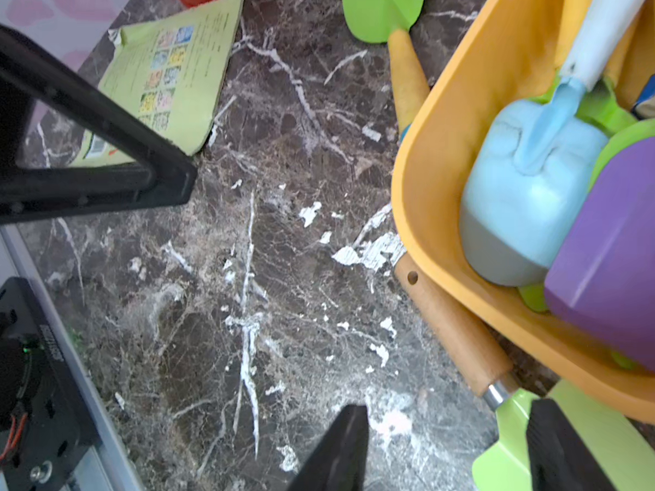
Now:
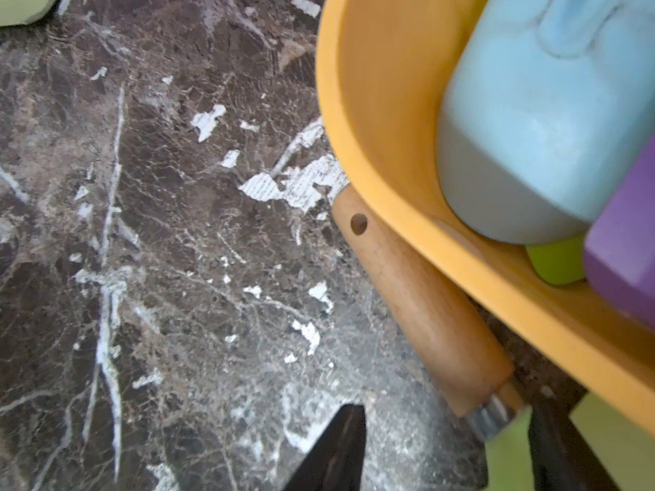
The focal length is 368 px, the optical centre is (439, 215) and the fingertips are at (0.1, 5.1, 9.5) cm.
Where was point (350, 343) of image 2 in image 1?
[408, 358]
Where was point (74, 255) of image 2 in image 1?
[223, 306]
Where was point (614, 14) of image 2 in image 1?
[552, 152]
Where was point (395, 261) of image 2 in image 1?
[436, 300]
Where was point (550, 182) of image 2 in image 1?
[527, 247]
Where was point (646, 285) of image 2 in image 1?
[578, 307]
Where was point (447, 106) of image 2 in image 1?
[464, 202]
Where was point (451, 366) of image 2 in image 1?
[471, 368]
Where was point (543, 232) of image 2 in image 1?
[526, 277]
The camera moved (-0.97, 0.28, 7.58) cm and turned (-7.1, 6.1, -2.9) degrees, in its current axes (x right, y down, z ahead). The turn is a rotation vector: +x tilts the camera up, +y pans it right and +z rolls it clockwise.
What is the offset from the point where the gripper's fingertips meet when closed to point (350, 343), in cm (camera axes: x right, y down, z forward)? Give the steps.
Match in image 1: (408, 358)
Lens distortion: small, but non-square pixels can throw off triangulation
Estimated depth ≈ 14.0 cm
Right of the camera ≈ -3.4 cm
Down from the camera ≈ 4.5 cm
From the fingertips = (right, down, depth) - fingertips = (-3.4, 4.5, 14.0) - (0.1, 5.1, 9.5) = (-3.5, -0.6, 4.5) cm
Is that point where the fingertips would close? no
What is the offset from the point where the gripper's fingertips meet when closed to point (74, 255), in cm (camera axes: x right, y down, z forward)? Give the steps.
Match in image 1: (223, 306)
Lens distortion: small
With the camera's turn undone = (223, 306) rotated by (7.1, -6.1, 2.9) degrees = (169, 251)
Shift in x = 169 - 74 = 95 px
Pixels from centre = 169 - 439 = -270 px
Depth = (focal length × move right - pixels from centre × move ahead) / shift = (368 × (-0.97) - (-270) × 7.58) / 95 = (-356.96 - (-2046.6)) / 95 = 1689.64 / 95 = 17.8 cm
Right of the camera ≈ -17.8 cm
Down from the camera ≈ 1.8 cm
From the fingertips = (right, down, depth) - fingertips = (-17.8, 1.8, 17.8) - (0.1, 5.1, 9.5) = (-17.9, -3.3, 8.3) cm
Is that point where the fingertips would close? no
